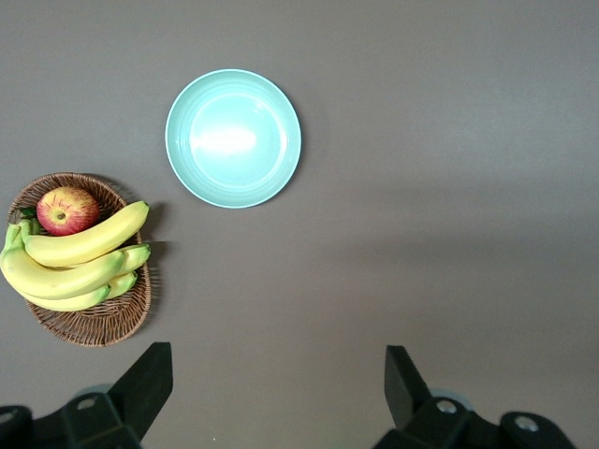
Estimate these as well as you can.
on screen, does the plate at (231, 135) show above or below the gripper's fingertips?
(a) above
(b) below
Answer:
(a)
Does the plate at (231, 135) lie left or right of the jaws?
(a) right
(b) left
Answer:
(b)
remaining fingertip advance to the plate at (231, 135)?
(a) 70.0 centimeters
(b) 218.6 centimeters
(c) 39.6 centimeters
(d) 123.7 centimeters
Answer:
(c)
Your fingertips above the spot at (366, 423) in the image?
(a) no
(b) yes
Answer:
(b)
